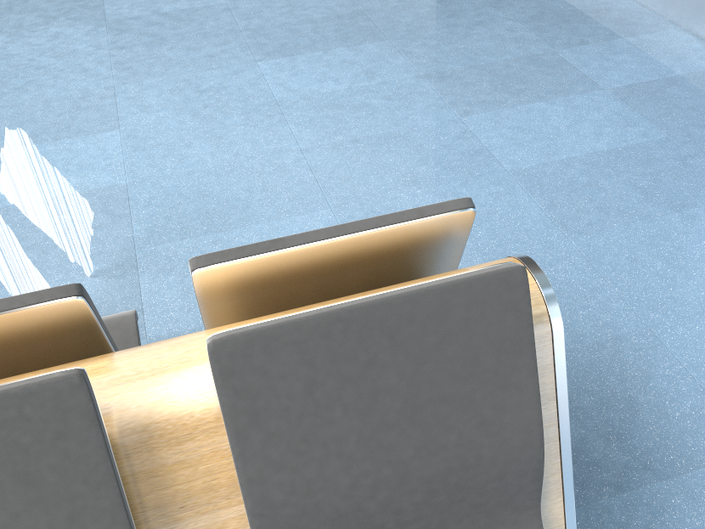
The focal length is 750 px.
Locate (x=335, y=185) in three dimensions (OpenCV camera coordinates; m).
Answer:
(-0.07, -0.31, 3.02)

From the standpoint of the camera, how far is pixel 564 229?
270 cm

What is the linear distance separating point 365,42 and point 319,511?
11.2 feet

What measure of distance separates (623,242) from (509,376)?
163 cm

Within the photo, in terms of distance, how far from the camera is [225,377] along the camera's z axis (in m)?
1.06

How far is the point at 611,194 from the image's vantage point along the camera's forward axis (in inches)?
112

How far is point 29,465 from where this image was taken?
1025 millimetres

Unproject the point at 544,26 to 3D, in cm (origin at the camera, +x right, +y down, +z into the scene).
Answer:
(107, -132, 419)

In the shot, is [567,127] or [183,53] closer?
[567,127]

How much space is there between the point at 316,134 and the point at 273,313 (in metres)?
2.18

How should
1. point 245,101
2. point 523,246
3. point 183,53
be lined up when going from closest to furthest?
point 523,246 < point 245,101 < point 183,53

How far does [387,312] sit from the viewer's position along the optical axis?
3.61ft

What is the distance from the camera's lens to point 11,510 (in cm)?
103

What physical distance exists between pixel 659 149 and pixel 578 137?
0.33m

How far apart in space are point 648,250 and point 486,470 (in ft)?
5.33

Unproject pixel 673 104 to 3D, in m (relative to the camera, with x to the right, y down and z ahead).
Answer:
(1.46, -0.73, 3.40)

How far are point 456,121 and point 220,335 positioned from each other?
2.52 m

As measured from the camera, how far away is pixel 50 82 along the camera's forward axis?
396cm

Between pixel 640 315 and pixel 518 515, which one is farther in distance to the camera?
pixel 640 315

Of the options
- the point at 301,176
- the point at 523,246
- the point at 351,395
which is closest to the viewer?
the point at 351,395

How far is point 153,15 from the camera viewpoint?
466 centimetres

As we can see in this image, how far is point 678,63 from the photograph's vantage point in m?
3.73

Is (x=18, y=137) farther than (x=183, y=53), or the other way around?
(x=183, y=53)
